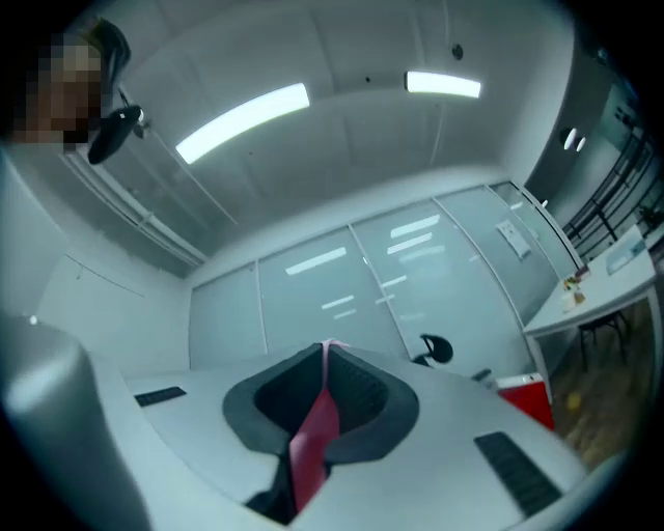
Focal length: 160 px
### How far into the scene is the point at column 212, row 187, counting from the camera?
around 181.6 centimeters

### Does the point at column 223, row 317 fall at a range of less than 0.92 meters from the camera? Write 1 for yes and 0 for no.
0

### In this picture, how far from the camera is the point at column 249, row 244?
around 185.1 centimeters

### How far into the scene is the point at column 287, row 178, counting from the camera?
around 211.7 centimeters

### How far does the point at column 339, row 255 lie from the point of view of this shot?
around 149.4 centimeters

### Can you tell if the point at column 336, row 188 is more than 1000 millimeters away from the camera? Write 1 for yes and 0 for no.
1

